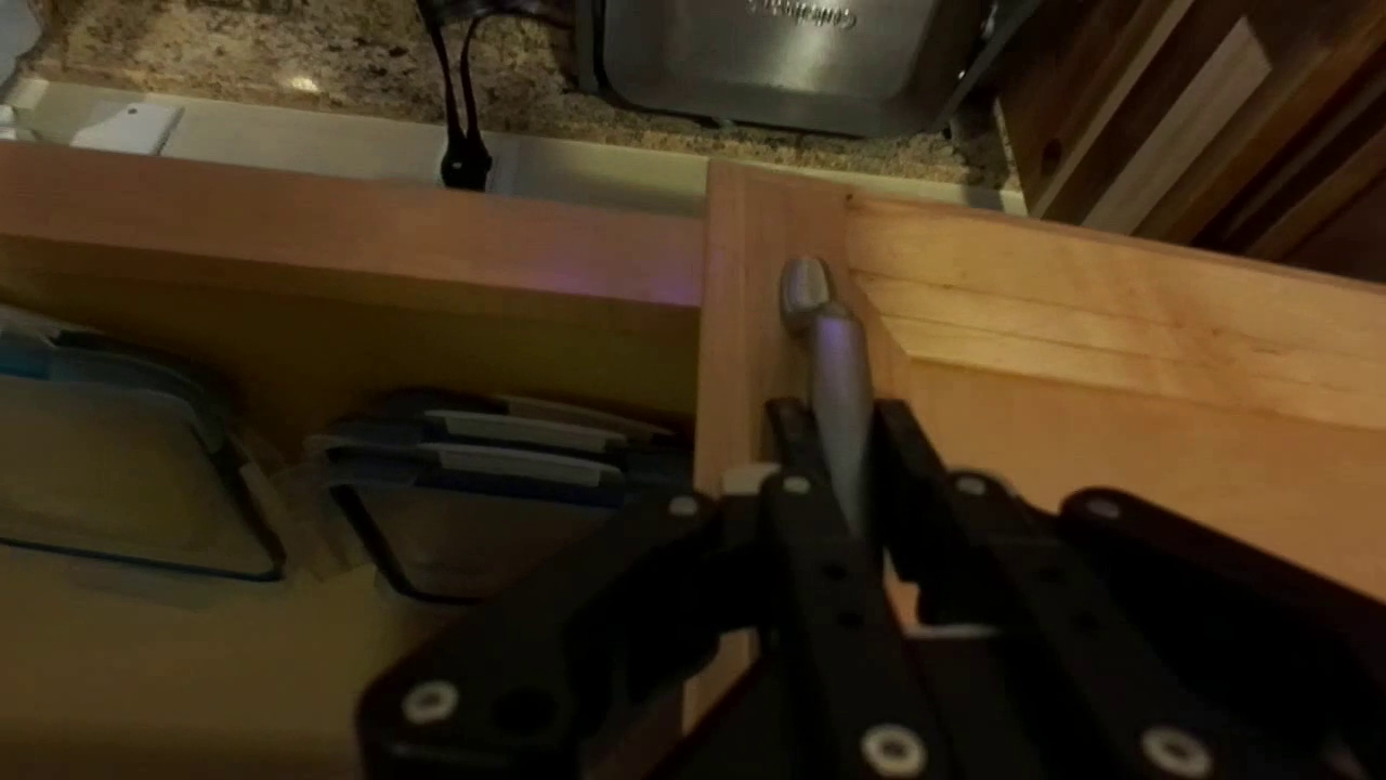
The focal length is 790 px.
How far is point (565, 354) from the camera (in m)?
0.305
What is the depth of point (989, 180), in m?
0.770
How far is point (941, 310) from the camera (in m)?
0.228
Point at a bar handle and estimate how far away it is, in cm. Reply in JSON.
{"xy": [839, 358], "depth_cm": 16.5}
